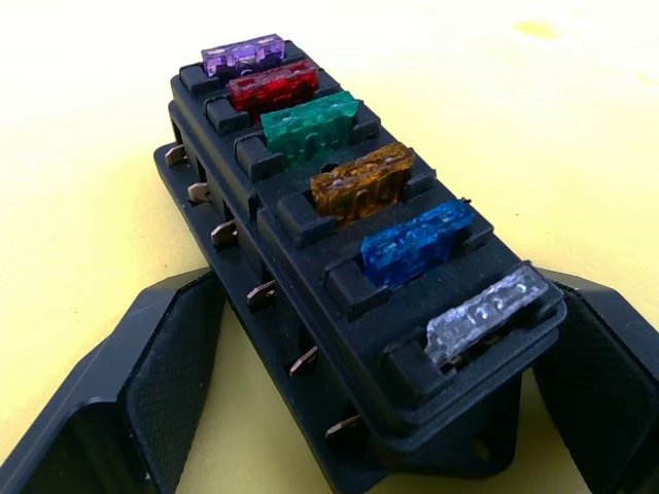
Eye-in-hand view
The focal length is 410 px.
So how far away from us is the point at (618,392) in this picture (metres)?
The camera is 0.063m from the point at (618,392).
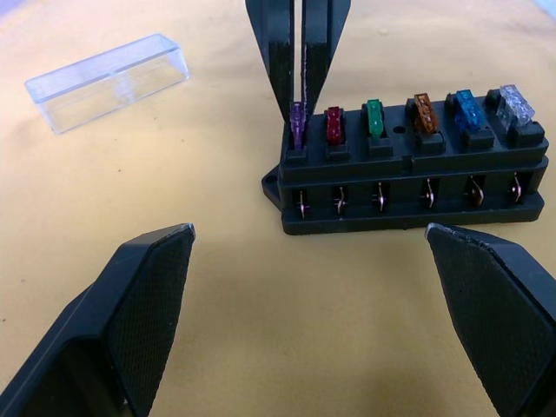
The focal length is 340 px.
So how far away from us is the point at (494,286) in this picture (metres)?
The camera is 0.070m from the point at (494,286).
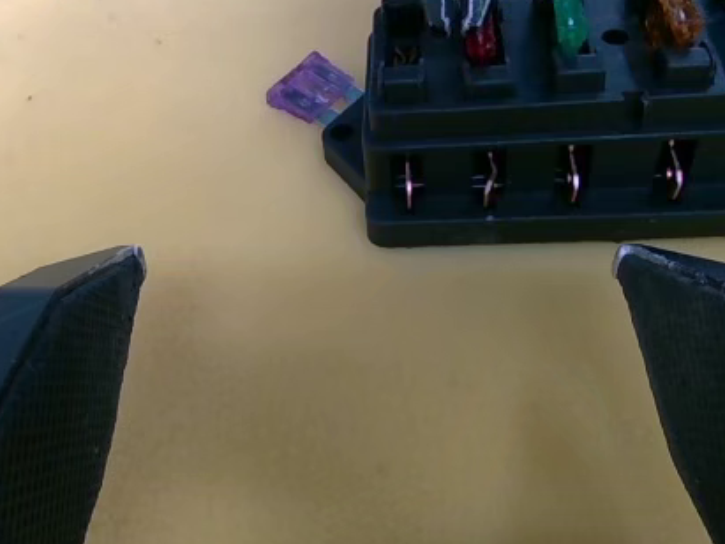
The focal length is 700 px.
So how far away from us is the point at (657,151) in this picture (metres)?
The camera is 0.124m from the point at (657,151).
